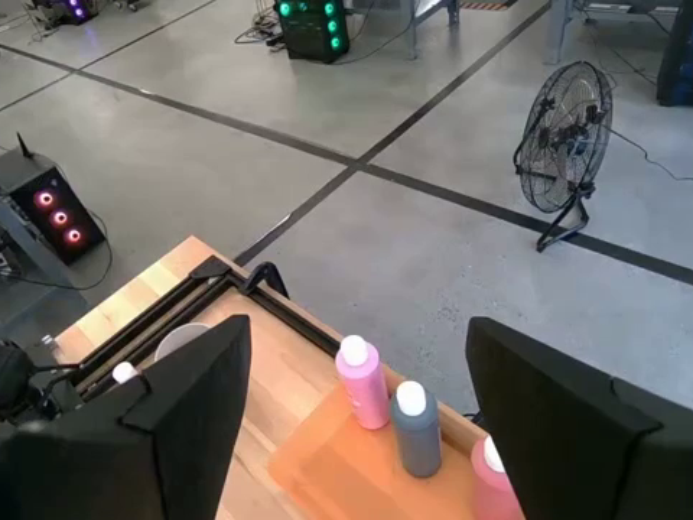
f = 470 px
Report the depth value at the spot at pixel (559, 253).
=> Close to 185.7 cm.
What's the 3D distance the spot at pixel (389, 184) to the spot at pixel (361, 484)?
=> It's about 191.0 cm.
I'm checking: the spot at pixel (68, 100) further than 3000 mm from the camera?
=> Yes
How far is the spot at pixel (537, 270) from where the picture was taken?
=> The camera is 181.8 cm from the spot at pixel (537, 270).
